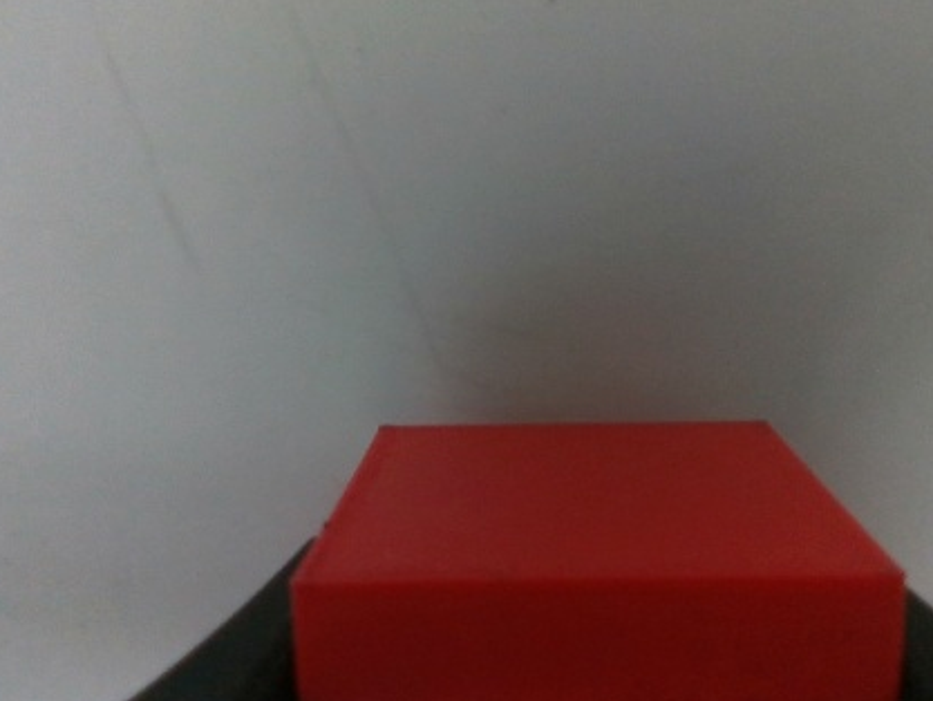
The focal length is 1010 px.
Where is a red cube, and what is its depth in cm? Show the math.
Pixel: (602, 587)
Opposite edges: (291, 594), (905, 594)
Apparent size = 905 - 291 = 614 px
Actual size ≈ 5.1 cm
Depth = focal length × actual size / apparent size = 1010 × 5.1 / 614 = 8.4 cm
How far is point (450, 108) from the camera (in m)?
0.13
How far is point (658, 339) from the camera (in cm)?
13.4
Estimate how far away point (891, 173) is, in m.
0.13
